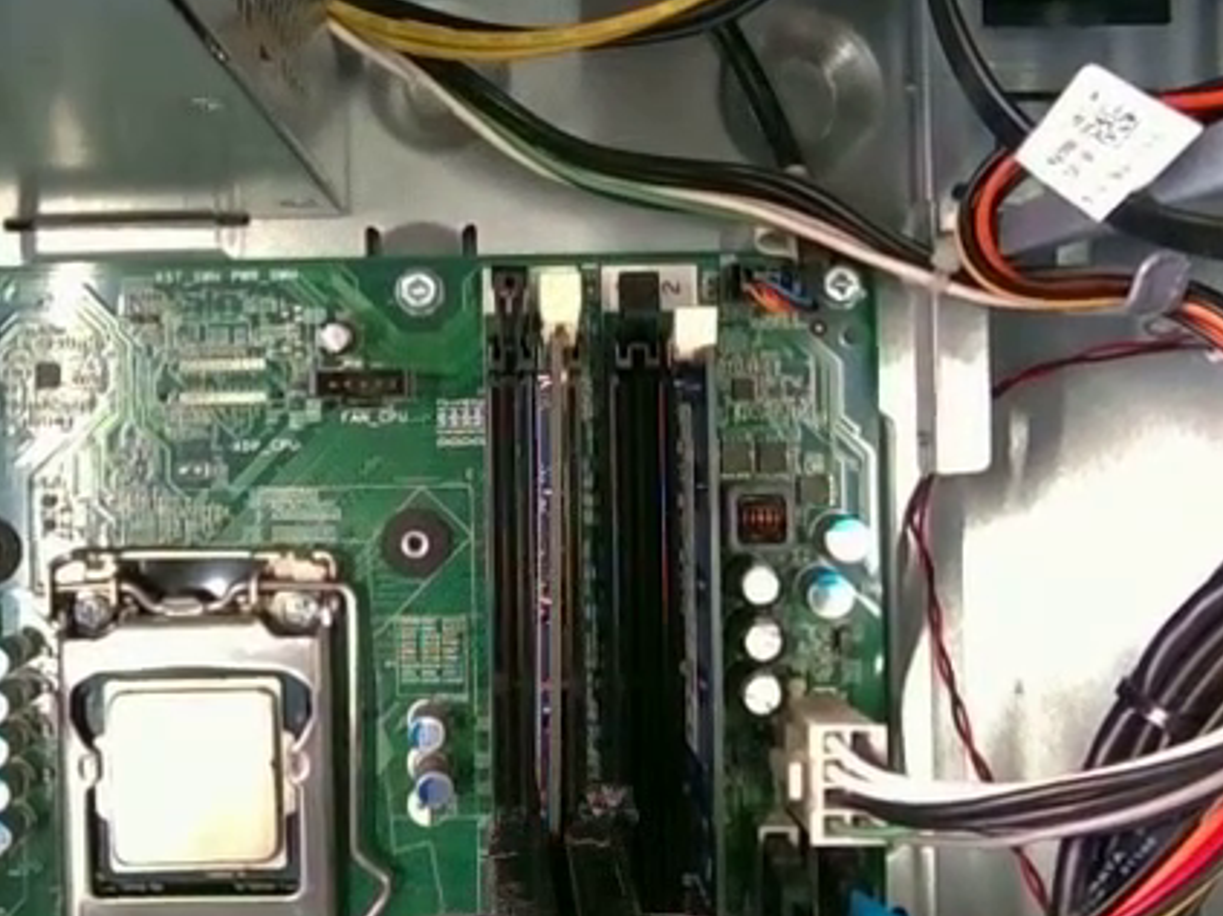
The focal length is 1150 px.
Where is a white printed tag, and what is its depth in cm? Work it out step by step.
Pixel: (1108, 140)
Edge pixels: (1057, 104), (1153, 178)
Span in pixels = √((1153 - 1057)² + (178 - 104)²) = 121 px
True span ≈ 1.3 cm
Distance = focal length × true span / span in pixels = 1150 × 1.3 / 121 = 12.4 cm
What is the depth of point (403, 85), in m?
0.21
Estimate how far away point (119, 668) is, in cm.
19.3
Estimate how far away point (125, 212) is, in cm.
19.9
